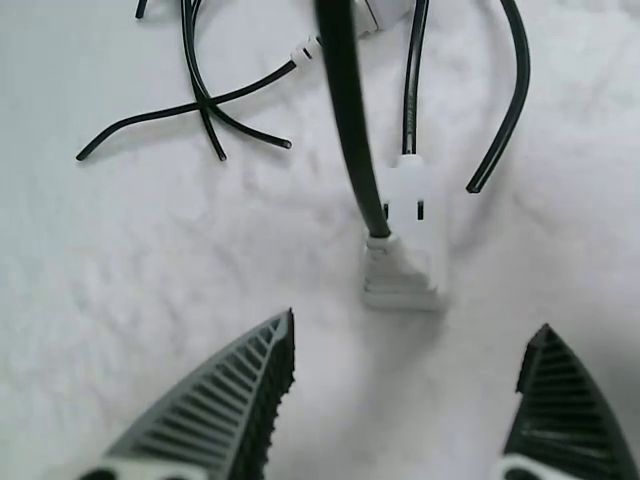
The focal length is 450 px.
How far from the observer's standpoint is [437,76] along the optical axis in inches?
7.26

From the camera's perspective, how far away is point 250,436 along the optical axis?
87 millimetres

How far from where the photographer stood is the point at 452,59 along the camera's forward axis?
184 mm

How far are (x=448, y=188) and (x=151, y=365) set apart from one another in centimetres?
14.1

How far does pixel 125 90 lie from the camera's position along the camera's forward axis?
240 mm

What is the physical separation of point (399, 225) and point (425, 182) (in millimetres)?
19

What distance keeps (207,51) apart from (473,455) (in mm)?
212

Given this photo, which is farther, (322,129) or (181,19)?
(181,19)

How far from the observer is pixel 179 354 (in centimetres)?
18.8

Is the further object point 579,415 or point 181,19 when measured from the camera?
point 181,19

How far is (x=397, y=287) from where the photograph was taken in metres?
0.15

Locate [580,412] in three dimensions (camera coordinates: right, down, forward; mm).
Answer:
(51, 34, 89)

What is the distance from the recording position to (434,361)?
156mm

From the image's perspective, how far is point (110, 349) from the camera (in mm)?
199

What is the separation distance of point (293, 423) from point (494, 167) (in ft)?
0.38

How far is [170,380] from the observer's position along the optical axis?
18.6cm

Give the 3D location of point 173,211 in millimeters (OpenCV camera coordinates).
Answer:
(-68, -13, 209)

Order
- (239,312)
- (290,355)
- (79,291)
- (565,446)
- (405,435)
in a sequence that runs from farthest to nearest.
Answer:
(79,291)
(239,312)
(405,435)
(290,355)
(565,446)

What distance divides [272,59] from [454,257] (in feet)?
0.41

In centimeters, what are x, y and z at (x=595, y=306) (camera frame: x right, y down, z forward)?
(8.8, 2.1, 14.5)

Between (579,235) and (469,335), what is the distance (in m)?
0.05

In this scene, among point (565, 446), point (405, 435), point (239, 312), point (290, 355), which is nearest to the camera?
point (565, 446)

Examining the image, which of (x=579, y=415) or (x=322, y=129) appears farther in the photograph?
(x=322, y=129)
